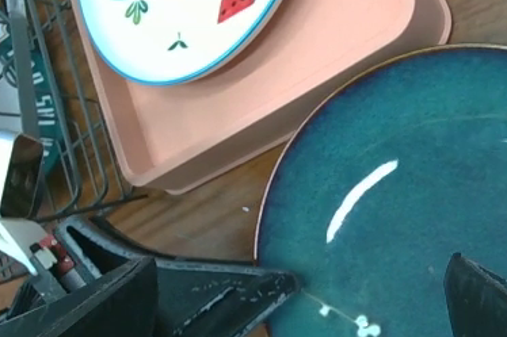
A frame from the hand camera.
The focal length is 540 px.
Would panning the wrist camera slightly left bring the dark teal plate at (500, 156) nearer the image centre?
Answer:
No.
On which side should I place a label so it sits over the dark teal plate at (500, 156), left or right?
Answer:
Right.
